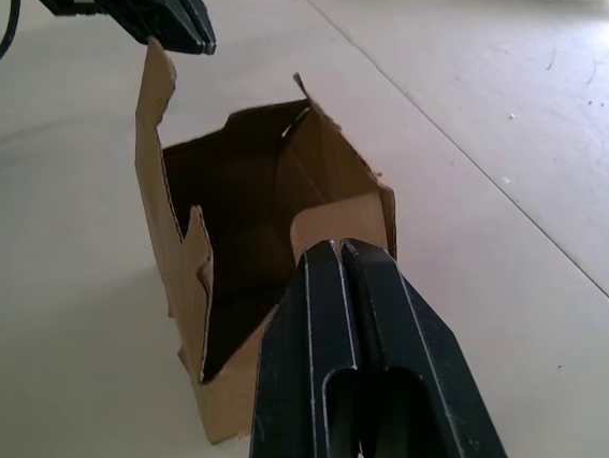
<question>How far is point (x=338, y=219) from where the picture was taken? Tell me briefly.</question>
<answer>Approximately 11.5 cm.</answer>
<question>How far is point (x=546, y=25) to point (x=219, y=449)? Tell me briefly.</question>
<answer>I get 43.8 cm.</answer>
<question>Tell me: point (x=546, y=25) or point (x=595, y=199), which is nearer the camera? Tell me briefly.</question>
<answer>That's point (x=595, y=199).</answer>
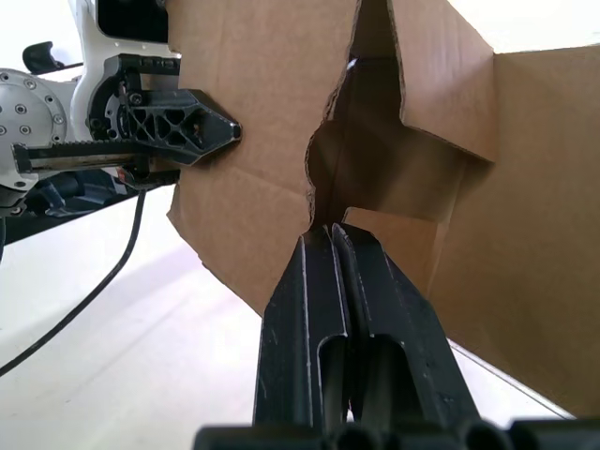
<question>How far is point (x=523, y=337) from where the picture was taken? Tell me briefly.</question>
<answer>Approximately 10.0 cm.</answer>
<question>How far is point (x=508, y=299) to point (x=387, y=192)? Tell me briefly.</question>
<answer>I get 5.1 cm.</answer>
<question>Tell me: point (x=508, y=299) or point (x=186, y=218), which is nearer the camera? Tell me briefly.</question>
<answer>That's point (x=508, y=299).</answer>
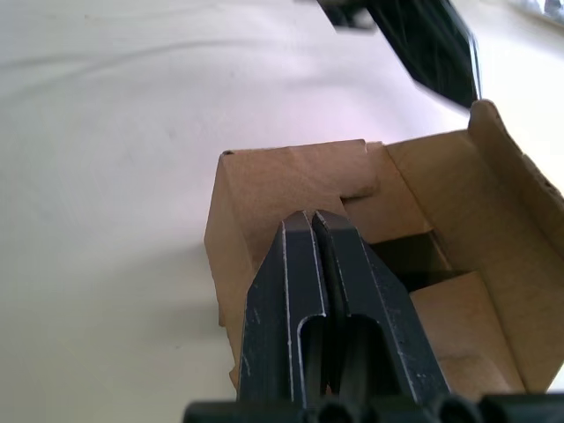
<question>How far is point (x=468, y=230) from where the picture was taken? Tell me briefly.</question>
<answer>Approximately 10.6 cm.</answer>
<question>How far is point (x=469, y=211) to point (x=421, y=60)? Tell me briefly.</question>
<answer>I get 8.5 cm.</answer>
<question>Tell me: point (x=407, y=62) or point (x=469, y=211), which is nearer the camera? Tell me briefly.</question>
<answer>That's point (x=469, y=211).</answer>
